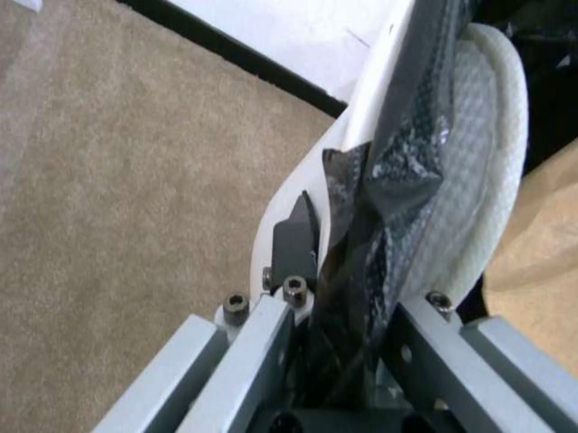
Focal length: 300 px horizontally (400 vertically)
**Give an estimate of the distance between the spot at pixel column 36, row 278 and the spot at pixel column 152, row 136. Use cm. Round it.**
27 cm

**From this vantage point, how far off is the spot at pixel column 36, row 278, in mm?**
402 mm

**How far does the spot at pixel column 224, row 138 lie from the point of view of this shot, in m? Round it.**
0.67 m

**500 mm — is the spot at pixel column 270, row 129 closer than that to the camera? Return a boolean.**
false

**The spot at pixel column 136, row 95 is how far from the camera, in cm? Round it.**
59 cm

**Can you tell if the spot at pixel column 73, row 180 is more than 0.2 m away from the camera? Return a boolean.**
true

